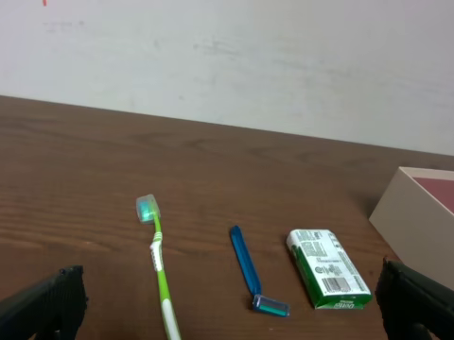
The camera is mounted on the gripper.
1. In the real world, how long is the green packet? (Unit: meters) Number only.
0.088
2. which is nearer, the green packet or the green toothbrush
green packet
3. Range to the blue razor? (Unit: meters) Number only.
0.273
